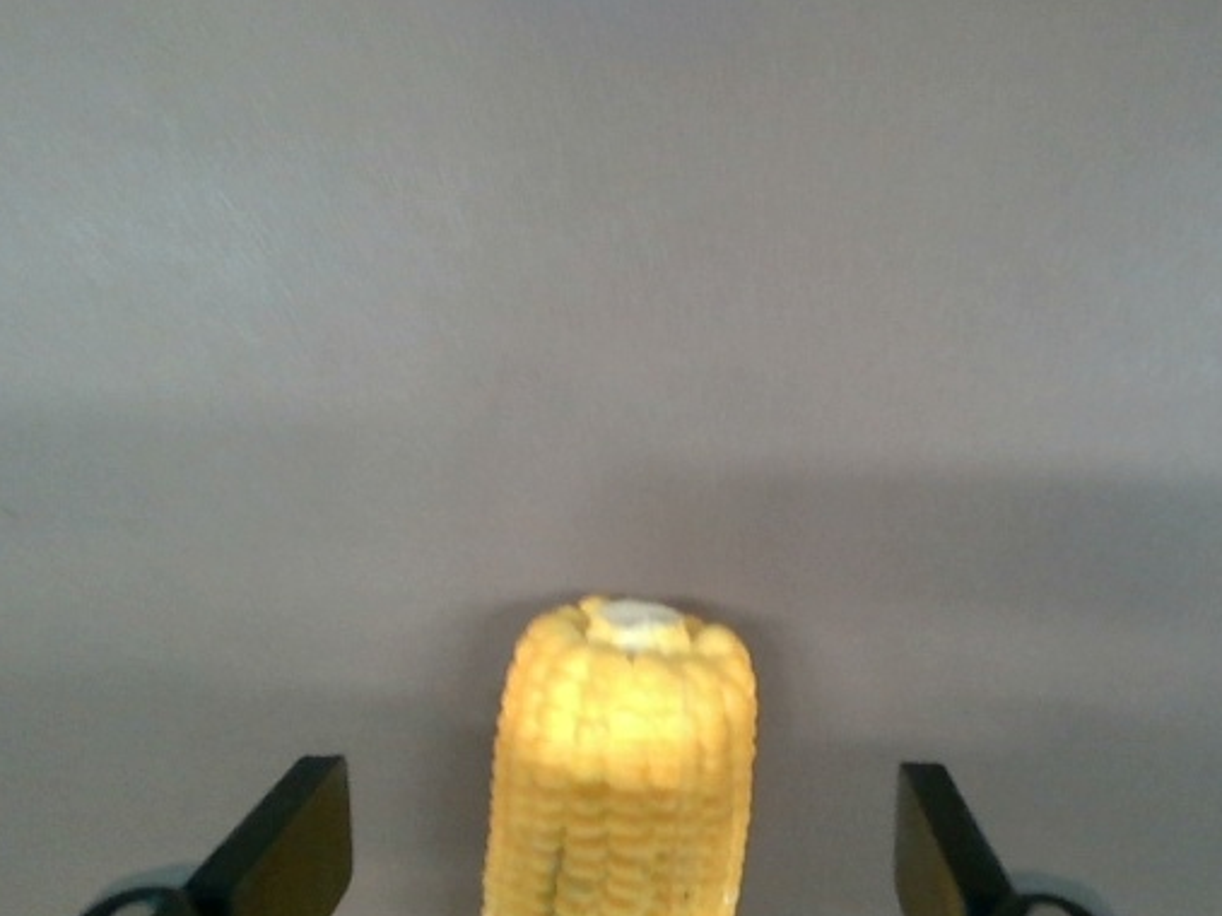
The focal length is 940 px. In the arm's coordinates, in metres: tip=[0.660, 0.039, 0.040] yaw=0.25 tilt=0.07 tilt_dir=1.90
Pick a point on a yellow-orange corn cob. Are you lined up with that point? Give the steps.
Yellow-orange corn cob: at (620, 815)
Spot straight below the gripper: (631, 784)
Gap right in the picture ~ -0.001 m
Gap up in the picture ~ -0.005 m
Picture right, in the arm's axes = (cos(yaw), sin(yaw)) = (cos(0.25), sin(0.25)) = (0.969, 0.247)
Picture up, in the arm's axes = (-sin(yaw), cos(yaw)) = (-0.247, 0.969)
Move = gap right * picture right + gap up * picture up = -0.001 * (0.969, 0.247) + (-0.005) * (-0.247, 0.969) = (0.000, -0.005) m
Target = tip + move = (0.660, 0.039) + (0.000, -0.005) = (0.660, 0.034) m
Length of the move = sqrt(0.000**2 + (-0.005)**2) = 0.005 m
Lined up (within 0.02 m)? 0.005 < 0.02, so yes
